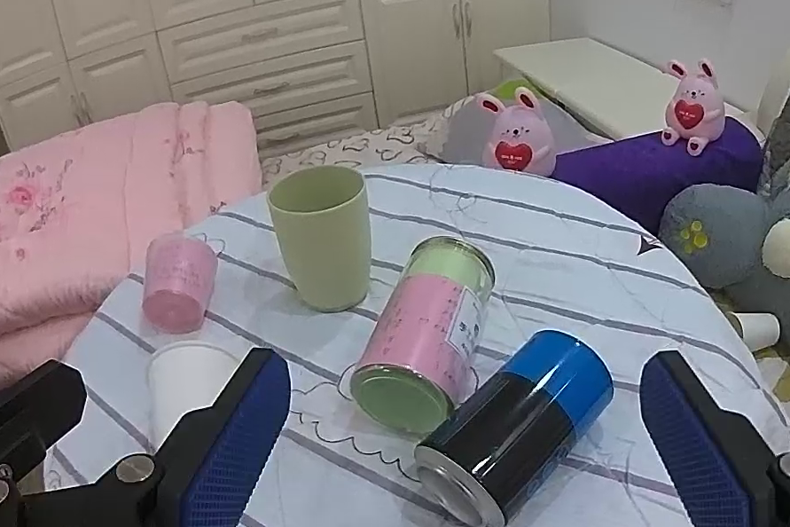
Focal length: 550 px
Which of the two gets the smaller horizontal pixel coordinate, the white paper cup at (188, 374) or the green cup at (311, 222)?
The white paper cup
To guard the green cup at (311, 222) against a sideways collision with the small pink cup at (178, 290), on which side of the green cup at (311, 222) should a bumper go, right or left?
Left
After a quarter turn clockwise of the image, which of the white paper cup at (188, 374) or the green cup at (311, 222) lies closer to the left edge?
The white paper cup
